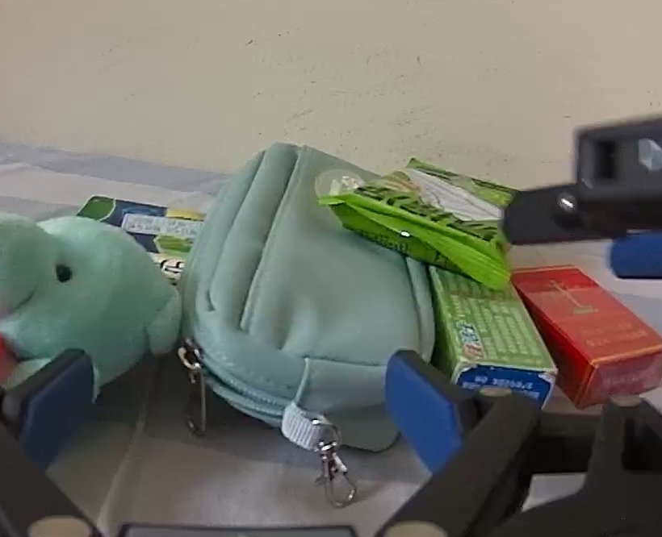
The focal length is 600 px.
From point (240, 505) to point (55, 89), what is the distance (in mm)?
408

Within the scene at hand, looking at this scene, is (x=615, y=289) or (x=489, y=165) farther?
(x=489, y=165)

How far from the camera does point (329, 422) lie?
18.1 centimetres

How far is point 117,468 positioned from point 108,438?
15mm

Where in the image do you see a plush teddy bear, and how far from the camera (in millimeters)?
(59, 297), 163 millimeters

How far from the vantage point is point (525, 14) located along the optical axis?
1.343 feet

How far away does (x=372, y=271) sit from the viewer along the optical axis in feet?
0.815

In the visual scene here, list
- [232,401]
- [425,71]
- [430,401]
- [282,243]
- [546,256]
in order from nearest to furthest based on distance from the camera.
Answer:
1. [430,401]
2. [232,401]
3. [282,243]
4. [546,256]
5. [425,71]

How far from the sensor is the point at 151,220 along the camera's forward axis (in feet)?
0.937

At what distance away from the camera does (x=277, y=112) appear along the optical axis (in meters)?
0.454

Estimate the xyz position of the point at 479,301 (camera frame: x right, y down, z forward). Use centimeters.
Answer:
(6.4, 1.5, 25.6)

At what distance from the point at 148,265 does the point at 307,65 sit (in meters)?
0.287

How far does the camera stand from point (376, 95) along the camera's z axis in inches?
17.50

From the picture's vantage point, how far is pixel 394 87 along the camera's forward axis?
1.448 feet

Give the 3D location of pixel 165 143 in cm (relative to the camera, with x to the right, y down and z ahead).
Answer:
(-13.3, -10.1, 47.0)

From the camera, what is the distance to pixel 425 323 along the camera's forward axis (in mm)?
227

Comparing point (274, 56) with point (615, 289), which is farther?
point (274, 56)

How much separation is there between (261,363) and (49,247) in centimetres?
7.5
